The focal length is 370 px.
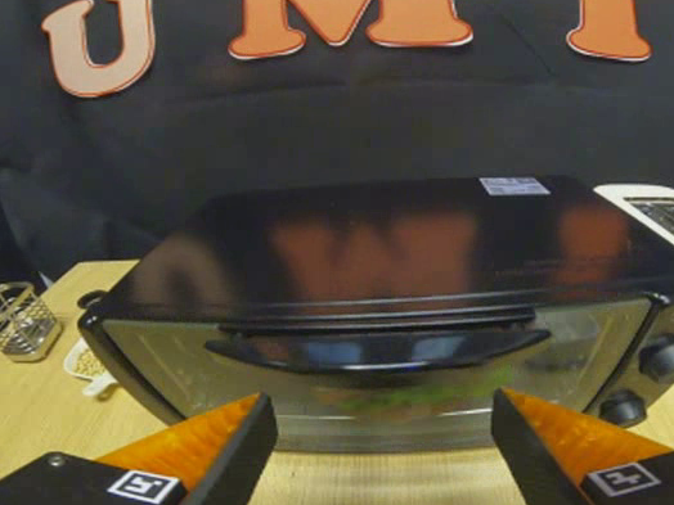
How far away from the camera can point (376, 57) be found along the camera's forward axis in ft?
1.736

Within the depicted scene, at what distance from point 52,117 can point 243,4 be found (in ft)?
1.890

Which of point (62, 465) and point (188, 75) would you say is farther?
point (188, 75)

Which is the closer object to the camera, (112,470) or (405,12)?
(112,470)

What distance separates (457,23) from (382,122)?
0.798ft

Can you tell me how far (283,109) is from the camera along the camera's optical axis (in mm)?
600

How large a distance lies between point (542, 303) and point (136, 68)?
30.42 inches

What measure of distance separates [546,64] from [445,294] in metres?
0.574

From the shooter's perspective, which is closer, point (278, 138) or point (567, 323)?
point (567, 323)

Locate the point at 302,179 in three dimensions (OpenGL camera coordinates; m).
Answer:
(-0.063, 0.136, -0.667)

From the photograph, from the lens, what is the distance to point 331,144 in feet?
2.048

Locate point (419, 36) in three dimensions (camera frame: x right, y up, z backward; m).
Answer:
(0.149, 0.363, -0.494)

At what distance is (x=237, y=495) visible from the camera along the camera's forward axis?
0.299ft

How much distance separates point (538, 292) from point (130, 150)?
0.790 meters

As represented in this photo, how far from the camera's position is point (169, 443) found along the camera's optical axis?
96 mm

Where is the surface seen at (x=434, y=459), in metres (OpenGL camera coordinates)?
(0.093, -0.188, -0.268)

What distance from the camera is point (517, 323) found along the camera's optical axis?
0.155 metres

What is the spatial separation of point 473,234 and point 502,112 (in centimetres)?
44.4

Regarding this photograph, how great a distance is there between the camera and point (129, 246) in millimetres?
786

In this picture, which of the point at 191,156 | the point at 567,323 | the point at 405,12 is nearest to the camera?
the point at 567,323

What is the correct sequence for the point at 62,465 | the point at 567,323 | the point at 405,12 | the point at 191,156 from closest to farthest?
the point at 62,465 → the point at 567,323 → the point at 405,12 → the point at 191,156

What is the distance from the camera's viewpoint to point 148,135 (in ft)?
2.101

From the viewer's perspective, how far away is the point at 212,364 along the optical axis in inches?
7.74
